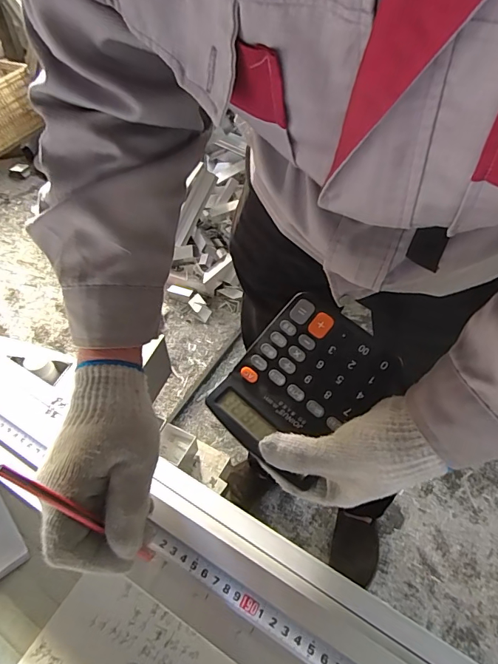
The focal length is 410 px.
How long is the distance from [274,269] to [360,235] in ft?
0.721

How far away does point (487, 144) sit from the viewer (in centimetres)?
18.6

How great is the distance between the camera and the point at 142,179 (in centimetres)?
32.2

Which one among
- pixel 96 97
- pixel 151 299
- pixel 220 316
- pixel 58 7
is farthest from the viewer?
pixel 220 316

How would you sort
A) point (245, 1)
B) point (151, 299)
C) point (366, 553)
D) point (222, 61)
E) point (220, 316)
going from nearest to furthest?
point (245, 1)
point (222, 61)
point (151, 299)
point (366, 553)
point (220, 316)

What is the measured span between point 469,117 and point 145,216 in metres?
0.233

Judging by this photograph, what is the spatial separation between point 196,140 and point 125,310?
0.168 m

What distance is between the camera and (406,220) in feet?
0.860

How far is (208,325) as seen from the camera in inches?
54.56

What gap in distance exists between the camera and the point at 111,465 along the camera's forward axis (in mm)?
289

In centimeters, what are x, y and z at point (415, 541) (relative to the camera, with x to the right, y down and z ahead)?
(38.7, 48.6, 95.7)

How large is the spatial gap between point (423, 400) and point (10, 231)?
6.021 ft

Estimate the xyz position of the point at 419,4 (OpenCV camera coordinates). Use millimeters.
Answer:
(59, -113, 142)

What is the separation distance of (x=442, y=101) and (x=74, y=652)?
0.455m

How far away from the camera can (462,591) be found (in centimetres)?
89.5

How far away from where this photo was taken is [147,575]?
1.040 ft

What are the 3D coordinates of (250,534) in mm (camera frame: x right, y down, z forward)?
(2, 196, 400)

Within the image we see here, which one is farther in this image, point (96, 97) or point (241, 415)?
point (241, 415)

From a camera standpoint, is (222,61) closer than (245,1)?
No

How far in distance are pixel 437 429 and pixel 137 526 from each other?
219mm

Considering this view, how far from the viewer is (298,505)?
3.311 feet

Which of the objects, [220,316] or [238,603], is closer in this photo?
[238,603]

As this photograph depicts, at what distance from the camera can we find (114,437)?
291mm
